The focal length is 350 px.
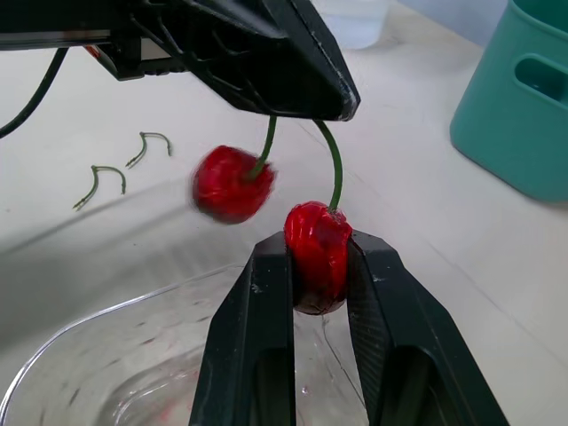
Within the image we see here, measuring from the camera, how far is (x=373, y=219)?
318mm

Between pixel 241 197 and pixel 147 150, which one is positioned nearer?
pixel 241 197

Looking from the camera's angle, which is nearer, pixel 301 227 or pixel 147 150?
pixel 301 227

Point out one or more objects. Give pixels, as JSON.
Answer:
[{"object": "stem", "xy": [335, 164]}]

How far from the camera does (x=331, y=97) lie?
2.69 inches

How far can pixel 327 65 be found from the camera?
68 mm

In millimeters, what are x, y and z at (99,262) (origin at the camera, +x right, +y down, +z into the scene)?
(-143, 39, 269)

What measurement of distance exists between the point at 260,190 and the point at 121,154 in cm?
27.9

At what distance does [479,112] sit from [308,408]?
0.318 m

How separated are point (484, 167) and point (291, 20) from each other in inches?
14.76

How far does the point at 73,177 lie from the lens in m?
0.316

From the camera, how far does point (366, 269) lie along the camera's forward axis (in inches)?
2.85

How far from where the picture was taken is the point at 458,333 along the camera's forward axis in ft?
0.203

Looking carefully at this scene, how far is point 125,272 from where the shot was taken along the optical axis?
26.6cm

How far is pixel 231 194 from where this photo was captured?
0.339 feet

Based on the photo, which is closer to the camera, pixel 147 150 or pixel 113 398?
pixel 113 398

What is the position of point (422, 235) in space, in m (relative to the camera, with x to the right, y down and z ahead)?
(0.126, 0.021, 0.314)
